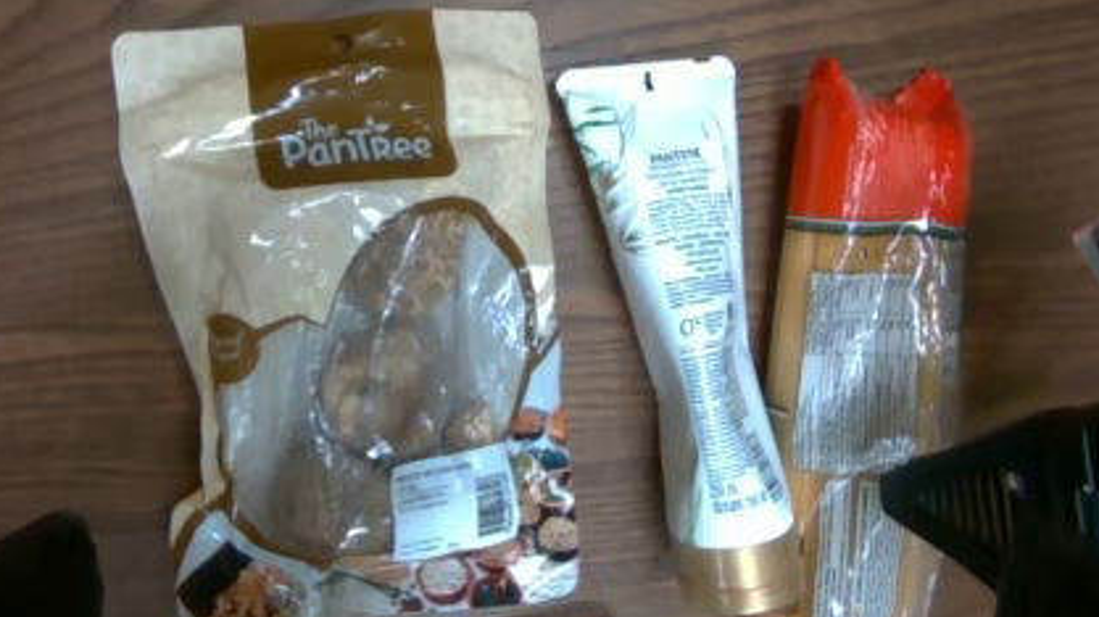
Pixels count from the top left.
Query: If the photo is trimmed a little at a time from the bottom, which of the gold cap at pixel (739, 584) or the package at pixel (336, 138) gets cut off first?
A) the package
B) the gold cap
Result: B
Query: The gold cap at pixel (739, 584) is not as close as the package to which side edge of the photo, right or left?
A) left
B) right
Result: A
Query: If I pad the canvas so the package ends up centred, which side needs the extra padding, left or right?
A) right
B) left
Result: B
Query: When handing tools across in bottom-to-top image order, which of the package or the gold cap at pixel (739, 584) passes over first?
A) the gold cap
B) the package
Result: A
